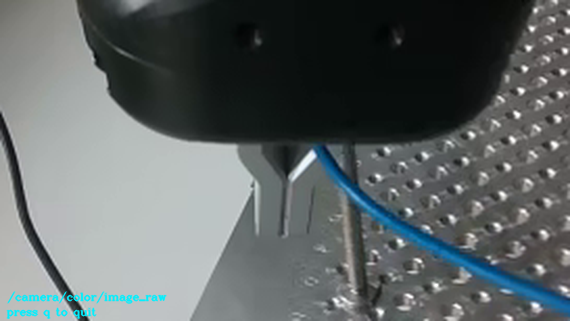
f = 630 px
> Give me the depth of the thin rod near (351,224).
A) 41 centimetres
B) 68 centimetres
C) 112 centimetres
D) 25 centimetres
D
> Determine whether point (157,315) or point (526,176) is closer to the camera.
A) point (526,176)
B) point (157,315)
A
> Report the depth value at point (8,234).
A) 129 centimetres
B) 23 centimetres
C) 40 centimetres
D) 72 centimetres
A
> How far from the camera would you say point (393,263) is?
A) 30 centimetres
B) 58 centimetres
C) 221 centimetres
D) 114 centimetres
A
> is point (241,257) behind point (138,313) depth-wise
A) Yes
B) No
B
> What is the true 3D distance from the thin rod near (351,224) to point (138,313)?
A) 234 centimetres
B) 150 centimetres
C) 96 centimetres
C
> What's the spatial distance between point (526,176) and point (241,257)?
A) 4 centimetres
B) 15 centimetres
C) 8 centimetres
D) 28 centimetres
B
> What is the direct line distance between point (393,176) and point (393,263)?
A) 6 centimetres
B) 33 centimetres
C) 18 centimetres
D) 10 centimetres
A
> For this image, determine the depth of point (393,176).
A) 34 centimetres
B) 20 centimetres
A
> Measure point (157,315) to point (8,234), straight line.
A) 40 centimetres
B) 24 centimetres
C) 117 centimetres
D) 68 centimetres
A
